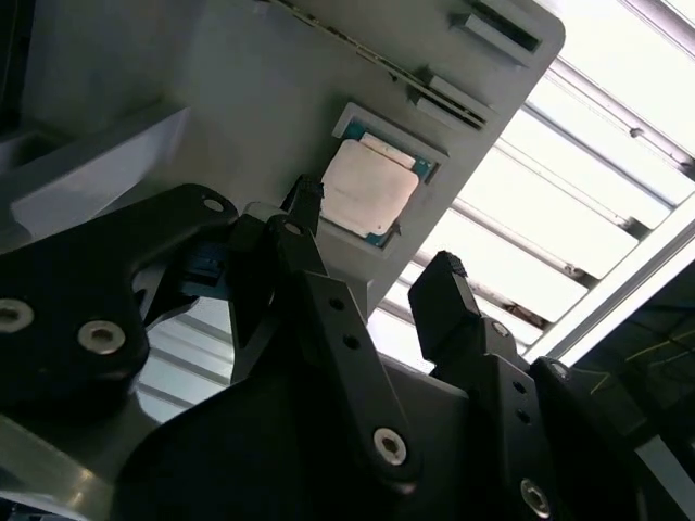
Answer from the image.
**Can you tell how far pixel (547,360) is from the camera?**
11.6 centimeters

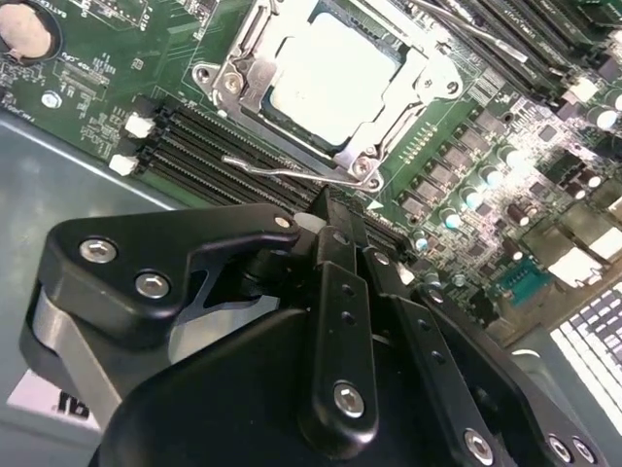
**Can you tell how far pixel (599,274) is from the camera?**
19.3 centimeters

